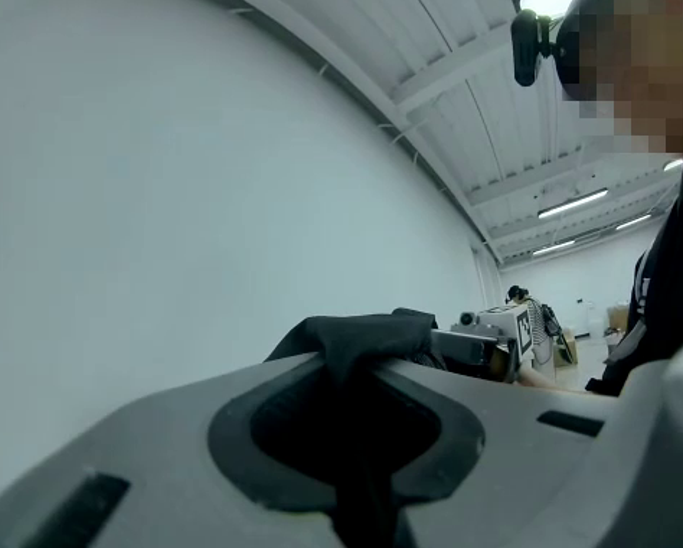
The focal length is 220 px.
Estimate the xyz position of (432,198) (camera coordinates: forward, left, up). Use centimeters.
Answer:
(181.3, -83.5, 67.2)

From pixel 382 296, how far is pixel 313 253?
0.36m

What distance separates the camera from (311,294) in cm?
60.9

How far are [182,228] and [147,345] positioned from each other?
24.5cm

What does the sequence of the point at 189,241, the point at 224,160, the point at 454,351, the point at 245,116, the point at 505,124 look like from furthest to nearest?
the point at 505,124, the point at 245,116, the point at 224,160, the point at 189,241, the point at 454,351

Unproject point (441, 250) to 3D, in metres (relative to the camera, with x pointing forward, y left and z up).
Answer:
(1.623, -0.789, 0.176)

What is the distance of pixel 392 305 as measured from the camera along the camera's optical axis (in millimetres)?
920

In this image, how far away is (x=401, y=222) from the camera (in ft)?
3.85

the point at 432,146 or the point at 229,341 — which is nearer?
the point at 229,341

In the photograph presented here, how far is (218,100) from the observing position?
1.604 feet

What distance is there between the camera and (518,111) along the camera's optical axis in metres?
1.21

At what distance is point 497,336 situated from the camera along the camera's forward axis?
242 mm

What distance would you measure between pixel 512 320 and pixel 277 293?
47.8 cm

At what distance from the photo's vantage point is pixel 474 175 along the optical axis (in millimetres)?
2076

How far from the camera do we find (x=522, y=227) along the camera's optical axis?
3125 mm

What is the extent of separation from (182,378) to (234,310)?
171 millimetres

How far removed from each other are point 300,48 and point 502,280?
5.46 meters

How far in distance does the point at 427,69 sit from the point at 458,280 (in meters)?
1.64

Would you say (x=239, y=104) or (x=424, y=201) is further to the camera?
(x=424, y=201)

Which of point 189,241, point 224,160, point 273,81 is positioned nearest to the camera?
point 189,241

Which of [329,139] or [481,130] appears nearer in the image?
[329,139]

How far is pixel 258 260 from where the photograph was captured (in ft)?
1.69

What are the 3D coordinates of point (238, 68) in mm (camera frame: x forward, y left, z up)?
(552, 386, 754)
